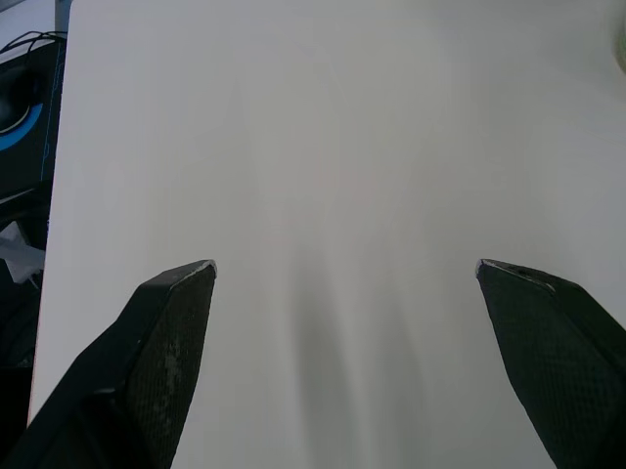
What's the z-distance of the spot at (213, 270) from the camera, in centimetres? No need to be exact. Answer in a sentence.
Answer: Looking through the camera, the spot at (213, 270) is about 10 cm away.
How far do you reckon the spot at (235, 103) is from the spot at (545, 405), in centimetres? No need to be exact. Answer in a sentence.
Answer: The actual distance between the spot at (235, 103) and the spot at (545, 405) is close to 19 cm.
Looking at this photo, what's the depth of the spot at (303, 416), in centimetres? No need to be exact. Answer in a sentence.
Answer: The spot at (303, 416) lies at roughly 14 cm from the camera.
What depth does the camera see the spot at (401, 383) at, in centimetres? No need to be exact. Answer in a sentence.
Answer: Looking through the camera, the spot at (401, 383) is about 14 cm away.
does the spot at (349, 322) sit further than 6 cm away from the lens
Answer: Yep.
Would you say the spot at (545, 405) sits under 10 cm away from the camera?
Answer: Yep.
